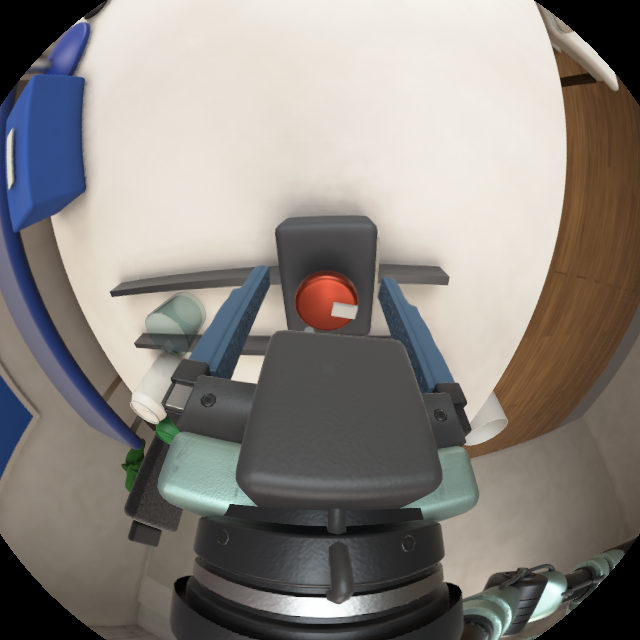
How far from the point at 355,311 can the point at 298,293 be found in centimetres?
4.7

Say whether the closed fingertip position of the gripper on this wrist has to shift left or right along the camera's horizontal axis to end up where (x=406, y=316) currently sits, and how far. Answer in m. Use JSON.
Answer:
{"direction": "right", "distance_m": 0.043}

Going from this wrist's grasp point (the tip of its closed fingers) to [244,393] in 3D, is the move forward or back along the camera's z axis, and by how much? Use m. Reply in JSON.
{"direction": "back", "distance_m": 0.106}

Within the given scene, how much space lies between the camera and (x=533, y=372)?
137.9cm

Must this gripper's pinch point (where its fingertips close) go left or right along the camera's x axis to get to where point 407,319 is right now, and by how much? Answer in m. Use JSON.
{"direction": "right", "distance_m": 0.043}

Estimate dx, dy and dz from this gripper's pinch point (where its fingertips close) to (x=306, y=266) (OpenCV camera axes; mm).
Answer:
(-16, -19, 35)

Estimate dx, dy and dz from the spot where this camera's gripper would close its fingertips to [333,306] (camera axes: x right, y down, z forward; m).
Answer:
(0.007, 0.018, 0.013)

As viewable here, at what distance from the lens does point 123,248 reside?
24.2cm

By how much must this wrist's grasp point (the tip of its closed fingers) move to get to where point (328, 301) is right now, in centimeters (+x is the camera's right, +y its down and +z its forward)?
(0.3, 1.4, 1.5)

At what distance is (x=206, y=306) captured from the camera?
291mm

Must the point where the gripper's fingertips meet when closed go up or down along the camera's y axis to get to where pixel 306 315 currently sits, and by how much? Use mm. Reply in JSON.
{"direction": "down", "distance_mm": 25}

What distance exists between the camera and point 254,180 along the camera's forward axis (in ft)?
0.660

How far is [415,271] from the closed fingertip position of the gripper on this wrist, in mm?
117

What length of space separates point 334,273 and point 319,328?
0.161ft

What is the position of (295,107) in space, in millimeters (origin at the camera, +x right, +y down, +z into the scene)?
(-24, -205, 156)

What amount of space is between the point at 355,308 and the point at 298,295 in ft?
0.149

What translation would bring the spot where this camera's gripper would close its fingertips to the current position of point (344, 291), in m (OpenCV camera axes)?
(0.015, 0.006, 0.009)

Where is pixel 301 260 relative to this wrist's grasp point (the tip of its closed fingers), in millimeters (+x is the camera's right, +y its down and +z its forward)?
(-20, -24, 32)

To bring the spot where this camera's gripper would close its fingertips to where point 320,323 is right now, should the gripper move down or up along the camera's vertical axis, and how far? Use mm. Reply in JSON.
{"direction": "down", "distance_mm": 31}

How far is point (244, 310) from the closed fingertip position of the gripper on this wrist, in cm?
7.2
